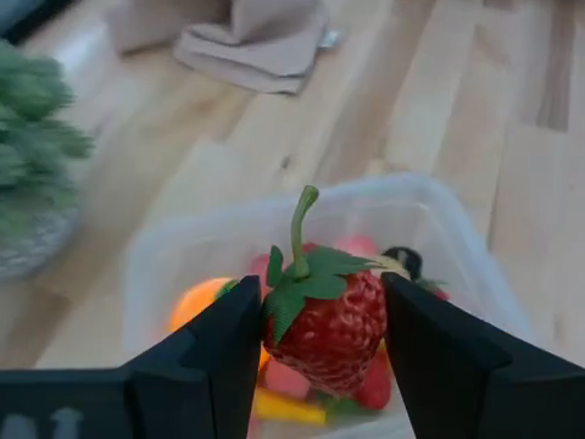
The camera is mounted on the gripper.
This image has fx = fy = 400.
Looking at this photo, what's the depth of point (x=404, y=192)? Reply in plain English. That's 24.1 cm.
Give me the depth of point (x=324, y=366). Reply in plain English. Depth: 9.6 cm.
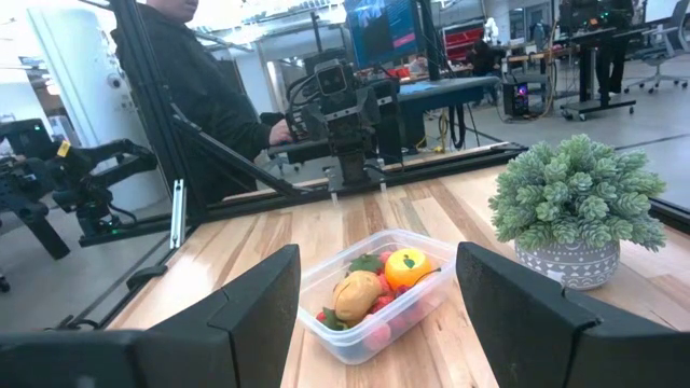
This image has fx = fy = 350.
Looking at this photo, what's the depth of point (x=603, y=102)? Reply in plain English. That's 444.5 cm.
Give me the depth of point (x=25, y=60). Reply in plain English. Depth: 397.2 cm.
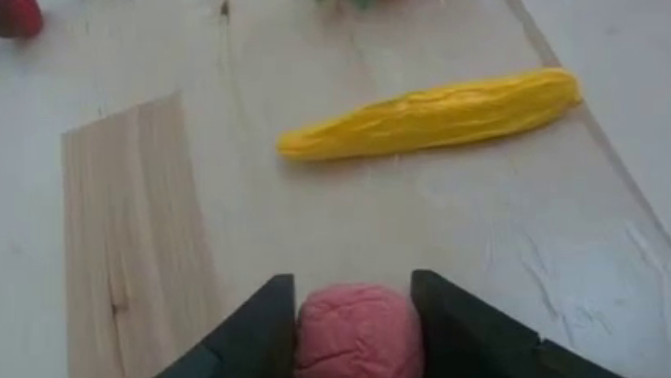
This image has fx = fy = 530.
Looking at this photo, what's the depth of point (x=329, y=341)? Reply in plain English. That's 9.2 cm.
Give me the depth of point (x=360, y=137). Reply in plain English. Depth: 12.4 cm.
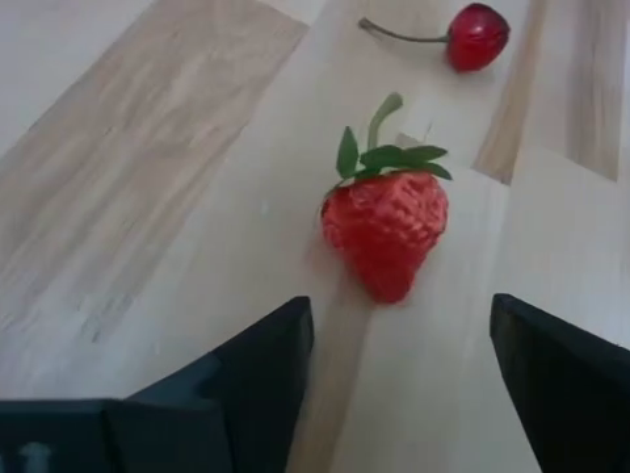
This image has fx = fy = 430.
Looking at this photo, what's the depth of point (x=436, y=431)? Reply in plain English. That's 10.7 cm.
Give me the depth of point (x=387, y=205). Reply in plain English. Depth: 9.7 cm.
